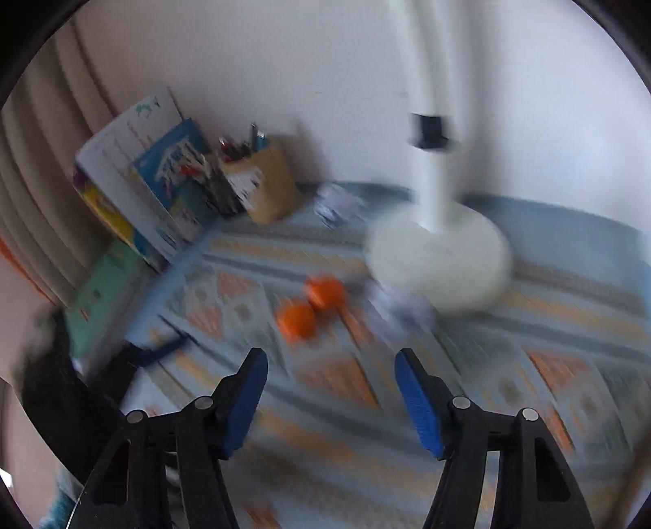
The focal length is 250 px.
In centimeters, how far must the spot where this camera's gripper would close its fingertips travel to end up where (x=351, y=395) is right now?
10.1

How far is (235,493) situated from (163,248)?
1.413 ft

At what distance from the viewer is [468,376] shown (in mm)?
184

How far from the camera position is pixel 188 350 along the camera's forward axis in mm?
295

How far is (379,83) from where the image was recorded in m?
0.21

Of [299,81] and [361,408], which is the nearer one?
[361,408]

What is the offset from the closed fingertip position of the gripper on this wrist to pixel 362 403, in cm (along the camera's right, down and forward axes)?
(2.9, 6.4, 7.3)

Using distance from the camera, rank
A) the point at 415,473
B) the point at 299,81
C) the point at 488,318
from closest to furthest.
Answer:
1. the point at 415,473
2. the point at 488,318
3. the point at 299,81

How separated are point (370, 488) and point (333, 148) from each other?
1.326 ft

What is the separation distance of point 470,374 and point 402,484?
0.11m

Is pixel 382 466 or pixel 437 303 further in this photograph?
pixel 437 303

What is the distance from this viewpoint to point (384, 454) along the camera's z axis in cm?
16.9

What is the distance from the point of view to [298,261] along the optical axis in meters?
0.32

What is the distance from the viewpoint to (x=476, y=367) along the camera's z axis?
18.6cm

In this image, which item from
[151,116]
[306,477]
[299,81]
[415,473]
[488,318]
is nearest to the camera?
[415,473]

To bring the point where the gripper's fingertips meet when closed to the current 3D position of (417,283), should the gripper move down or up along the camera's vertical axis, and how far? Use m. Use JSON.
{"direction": "up", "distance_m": 0.041}

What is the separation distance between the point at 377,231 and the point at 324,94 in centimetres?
19.6

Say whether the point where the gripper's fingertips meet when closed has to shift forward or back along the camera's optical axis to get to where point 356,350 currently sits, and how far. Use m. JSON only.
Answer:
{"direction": "forward", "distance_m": 0.104}

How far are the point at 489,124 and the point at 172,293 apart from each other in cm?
52.7

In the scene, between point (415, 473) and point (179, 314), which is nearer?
point (415, 473)

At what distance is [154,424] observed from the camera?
0.210ft

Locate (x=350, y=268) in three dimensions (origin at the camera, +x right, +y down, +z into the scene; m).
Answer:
(0.026, -0.023, 0.292)

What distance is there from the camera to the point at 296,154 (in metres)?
0.36

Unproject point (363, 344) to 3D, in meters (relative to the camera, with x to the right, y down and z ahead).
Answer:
(0.033, 0.054, 0.235)

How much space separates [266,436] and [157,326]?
0.27 meters

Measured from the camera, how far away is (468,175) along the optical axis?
25.9 cm

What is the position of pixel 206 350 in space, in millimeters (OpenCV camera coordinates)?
(-155, 79, 286)
